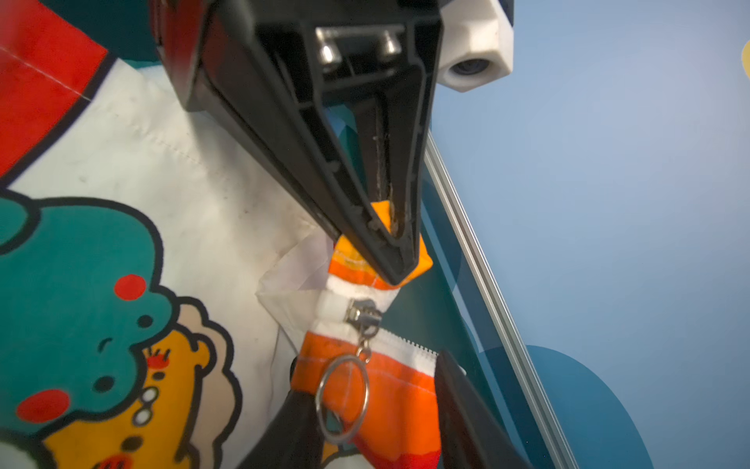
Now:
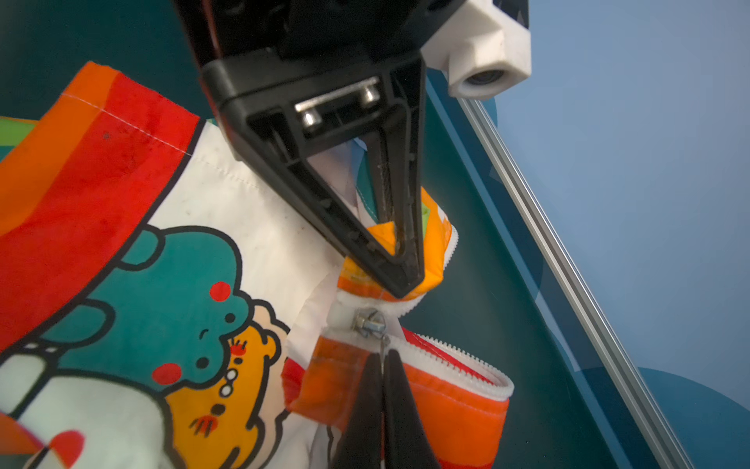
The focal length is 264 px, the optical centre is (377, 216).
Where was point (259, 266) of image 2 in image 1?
[187, 255]
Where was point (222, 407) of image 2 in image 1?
[137, 440]
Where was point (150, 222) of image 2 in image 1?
[14, 186]
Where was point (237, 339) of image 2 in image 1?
[156, 348]
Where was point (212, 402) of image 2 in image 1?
[122, 436]
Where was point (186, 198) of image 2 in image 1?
[79, 159]
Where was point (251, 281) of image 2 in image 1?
[176, 274]
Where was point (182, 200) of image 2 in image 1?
[73, 161]
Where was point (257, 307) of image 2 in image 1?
[183, 307]
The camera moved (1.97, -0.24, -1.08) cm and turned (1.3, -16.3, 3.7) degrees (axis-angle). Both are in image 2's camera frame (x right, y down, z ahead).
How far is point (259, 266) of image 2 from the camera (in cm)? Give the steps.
Match in image 1: (187, 255)
Lens distortion: small
Without the rotation = (187, 255) rotated by (-1.3, 16.3, -3.7) degrees = (286, 264)
Parallax in x = 286 - 259 = 27 px
Pixels from centre = 286 - 377 = -91 px
Depth = (focal length × move right - pixels from centre × move ahead) / parallax = (264 × 1.97 - (-91) × (-1.08)) / 27 = (520.08 - 98.28) / 27 = 421.8 / 27 = 15.6 cm
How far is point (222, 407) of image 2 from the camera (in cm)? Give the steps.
Match in image 1: (137, 440)
Lens distortion: small, but non-square pixels can throw off triangulation
Depth ≈ 11.1 cm
